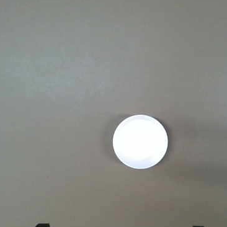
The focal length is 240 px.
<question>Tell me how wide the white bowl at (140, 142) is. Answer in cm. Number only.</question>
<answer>12.6</answer>
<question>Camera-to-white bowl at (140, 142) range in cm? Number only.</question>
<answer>56.3</answer>
